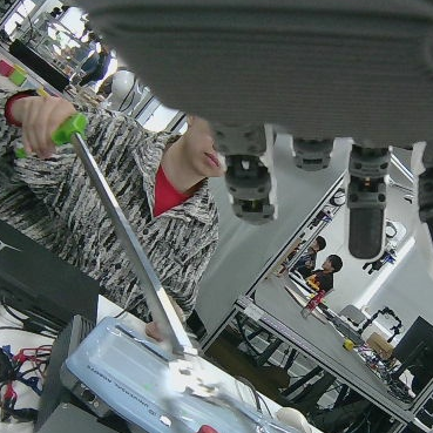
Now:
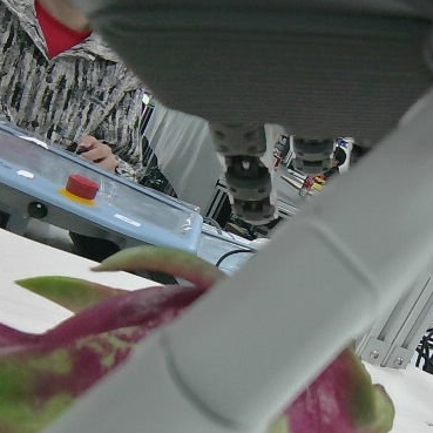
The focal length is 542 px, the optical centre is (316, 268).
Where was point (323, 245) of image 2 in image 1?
out of view
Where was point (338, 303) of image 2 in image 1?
out of view
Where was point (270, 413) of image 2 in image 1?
out of view
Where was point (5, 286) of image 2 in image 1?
out of view
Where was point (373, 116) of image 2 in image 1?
on the gripper
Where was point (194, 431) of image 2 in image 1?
out of view
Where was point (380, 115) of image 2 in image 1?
on the gripper
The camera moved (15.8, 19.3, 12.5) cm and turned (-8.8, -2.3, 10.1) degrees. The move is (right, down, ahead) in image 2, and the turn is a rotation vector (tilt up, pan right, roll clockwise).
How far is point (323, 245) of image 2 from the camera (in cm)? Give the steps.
Same point in image 1: out of view, so can't triangulate
Depth ~ 6.7 cm
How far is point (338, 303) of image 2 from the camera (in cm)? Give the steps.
Same point in image 1: out of view, so can't triangulate
Depth ~ 6.6 cm
